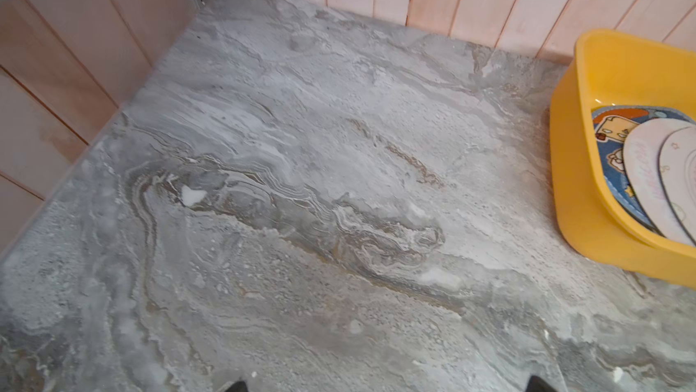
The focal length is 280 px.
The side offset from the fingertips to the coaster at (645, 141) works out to 26.9 cm right.
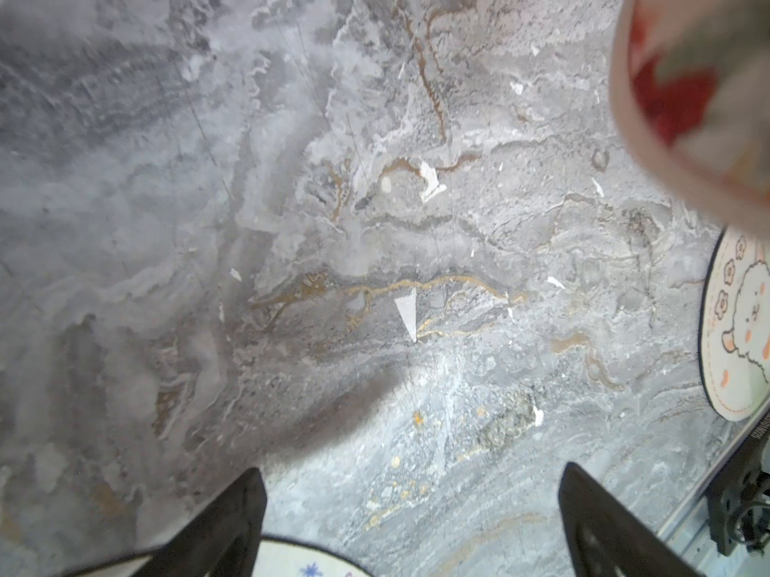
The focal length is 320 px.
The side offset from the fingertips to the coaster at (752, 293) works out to 28.1 cm right.
